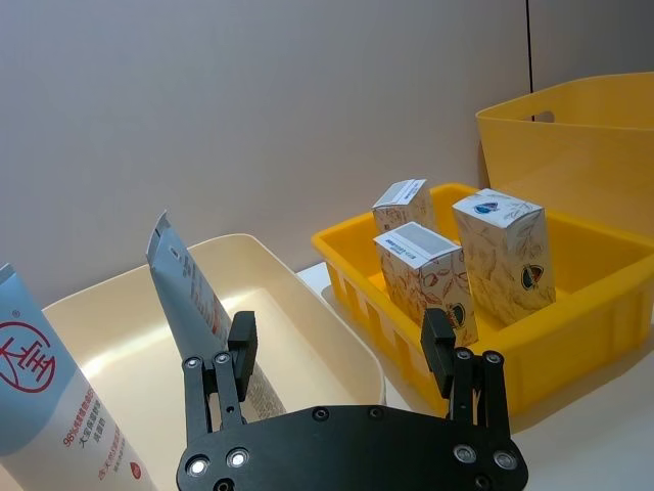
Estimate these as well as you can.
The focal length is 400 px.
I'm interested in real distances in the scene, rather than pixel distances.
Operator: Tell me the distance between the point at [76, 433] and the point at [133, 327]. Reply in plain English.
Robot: My estimate is 26.0 centimetres.
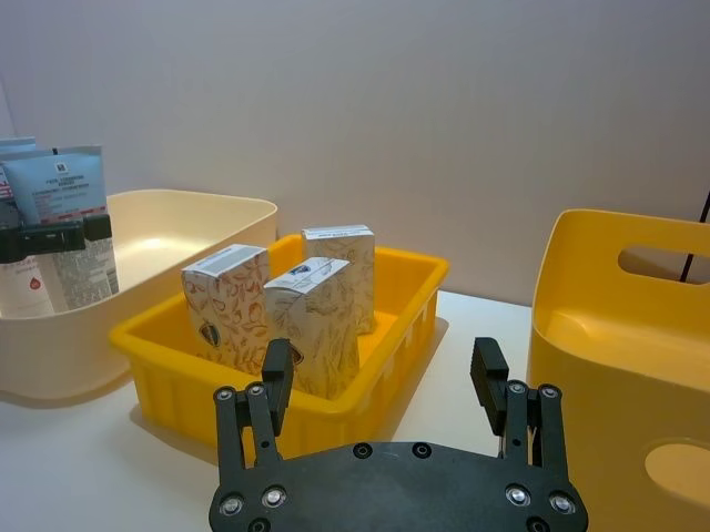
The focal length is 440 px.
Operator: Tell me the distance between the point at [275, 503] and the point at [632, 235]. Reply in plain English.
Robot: My estimate is 42.8 centimetres.
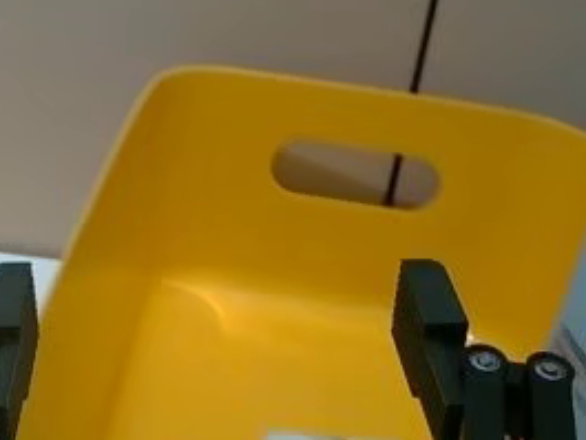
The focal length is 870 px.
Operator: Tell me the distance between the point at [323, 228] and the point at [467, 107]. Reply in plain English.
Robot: My estimate is 9.0 centimetres.
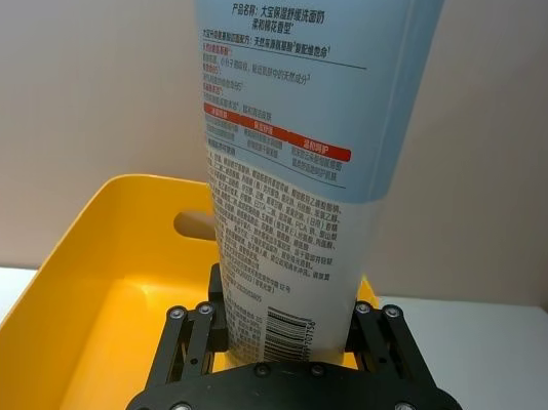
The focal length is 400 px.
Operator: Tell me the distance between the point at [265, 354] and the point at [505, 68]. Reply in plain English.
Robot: My estimate is 37.3 centimetres.
